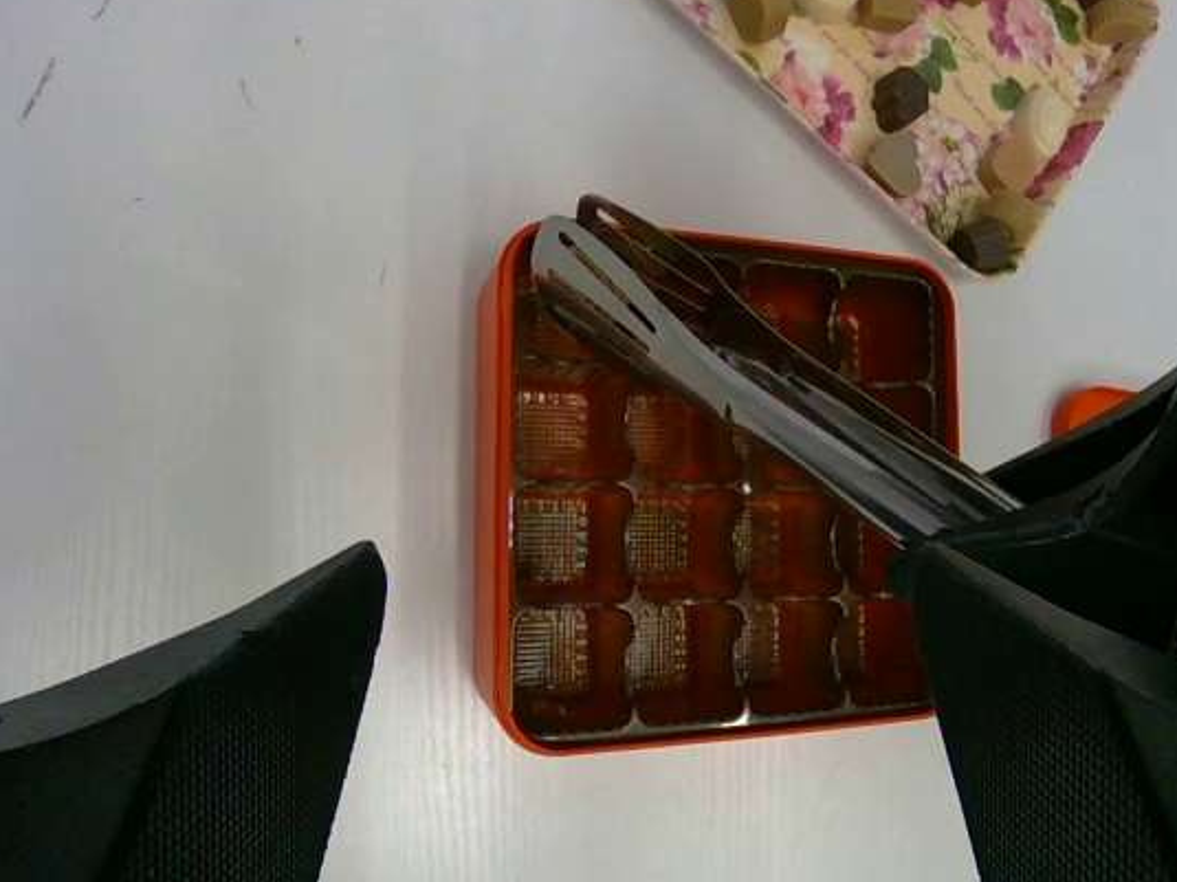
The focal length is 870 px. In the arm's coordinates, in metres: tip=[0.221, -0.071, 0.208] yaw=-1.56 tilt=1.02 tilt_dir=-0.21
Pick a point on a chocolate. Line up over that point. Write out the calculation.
Chocolate: pixel (900, 93)
Spot straight below the gripper: (509, 564)
Error right in the picture ≈ 0.176 m
Error up in the picture ≈ 0.209 m
Picture right, in the arm's axes = (cos(yaw), sin(yaw)) = (cos(-1.56), sin(-1.56)) = (0.011, -1.000)
Picture up, in the arm's axes = (-sin(yaw), cos(yaw)) = (1.000, 0.011)
Move = error right × picture right + error up × picture up = 0.176 × (0.011, -1.000) + 0.209 × (1.000, 0.011) = (0.211, -0.174) m
Goal = tip + move = (0.221, -0.071) + (0.211, -0.174) = (0.432, -0.245) m
Distance to move = √(0.211² + (-0.174)²) = 0.273 m
Lined up already (within 0.02 m)? 0.273 ≥ 0.02, so no
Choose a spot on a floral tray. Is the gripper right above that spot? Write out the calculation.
Floral tray: pixel (980, 56)
Spot straight below the gripper: (509, 564)
Error right in the picture ≈ 0.234 m
Error up in the picture ≈ 0.247 m
Picture right, in the arm's axes = (cos(yaw), sin(yaw)) = (cos(-1.56), sin(-1.56)) = (0.011, -1.000)
Picture up, in the arm's axes = (-sin(yaw), cos(yaw)) = (1.000, 0.011)
Move = error right × picture right + error up × picture up = 0.234 × (0.011, -1.000) + 0.247 × (1.000, 0.011) = (0.250, -0.231) m
Goal = tip + move = (0.221, -0.071) + (0.250, -0.231) = (0.471, -0.302) m
Distance to move = √(0.250² + (-0.231)²) = 0.340 m
Lined up (within 0.02 m)? 0.340 ≥ 0.02, so no
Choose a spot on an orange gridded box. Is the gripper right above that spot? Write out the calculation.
Orange gridded box: pixel (676, 592)
Spot straight below the gripper: (509, 564)
Error right in the picture ≈ 0.071 m
Error up in the picture ≈ -0.011 m
Picture right, in the arm's axes = (cos(yaw), sin(yaw)) = (cos(-1.56), sin(-1.56)) = (0.011, -1.000)
Picture up, in the arm's axes = (-sin(yaw), cos(yaw)) = (1.000, 0.011)
Move = error right × picture right + error up × picture up = 0.071 × (0.011, -1.000) + (-0.011) × (1.000, 0.011) = (-0.010, -0.071) m
Goal = tip + move = (0.221, -0.071) + (-0.010, -0.071) = (0.211, -0.142) m
Distance to move = √((-0.010)² + (-0.071)²) = 0.072 m
Lined up (within 0.02 m)? 0.072 ≥ 0.02, so no
